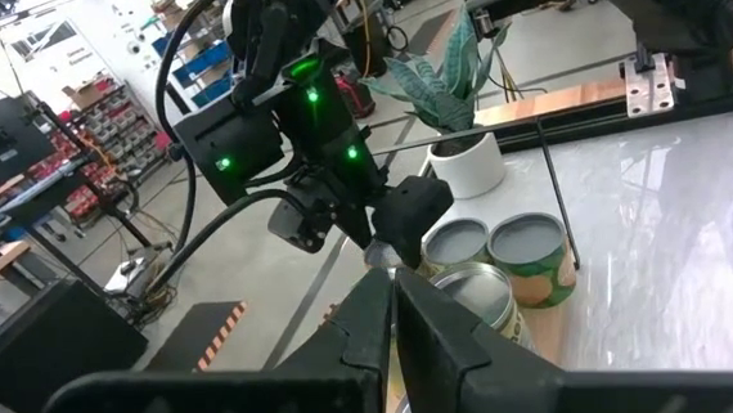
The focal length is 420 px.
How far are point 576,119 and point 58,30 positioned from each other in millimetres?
5767

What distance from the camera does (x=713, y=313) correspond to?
342mm

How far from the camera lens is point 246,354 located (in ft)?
6.534

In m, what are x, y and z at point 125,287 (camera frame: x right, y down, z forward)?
(-1.689, 0.567, 2.834)

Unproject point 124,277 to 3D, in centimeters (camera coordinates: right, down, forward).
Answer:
(-178.5, 52.0, 298.0)

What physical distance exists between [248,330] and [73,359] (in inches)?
36.21

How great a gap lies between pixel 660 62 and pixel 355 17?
4.260 m

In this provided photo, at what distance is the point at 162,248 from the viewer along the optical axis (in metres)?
3.268

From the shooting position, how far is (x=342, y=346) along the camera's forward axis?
6.4 centimetres

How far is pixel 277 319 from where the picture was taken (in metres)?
2.109

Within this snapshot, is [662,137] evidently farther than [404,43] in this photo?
No

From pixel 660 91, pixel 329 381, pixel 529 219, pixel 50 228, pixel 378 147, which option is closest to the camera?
pixel 329 381

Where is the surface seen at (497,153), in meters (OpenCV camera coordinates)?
(0.187, -0.076, 0.606)

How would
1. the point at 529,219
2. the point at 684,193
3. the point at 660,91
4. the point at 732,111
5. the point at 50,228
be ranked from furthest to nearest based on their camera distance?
the point at 50,228
the point at 660,91
the point at 732,111
the point at 684,193
the point at 529,219

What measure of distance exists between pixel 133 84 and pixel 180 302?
3.699 m

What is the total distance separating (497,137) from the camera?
2.261ft

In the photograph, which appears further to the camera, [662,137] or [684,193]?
[662,137]

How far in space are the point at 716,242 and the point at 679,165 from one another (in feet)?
0.418

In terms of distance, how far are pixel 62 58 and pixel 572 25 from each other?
5.237 metres

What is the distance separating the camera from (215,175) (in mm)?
304

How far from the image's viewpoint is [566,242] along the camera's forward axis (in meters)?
0.340

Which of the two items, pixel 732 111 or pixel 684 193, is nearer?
pixel 684 193

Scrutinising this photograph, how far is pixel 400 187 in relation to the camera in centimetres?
34.0
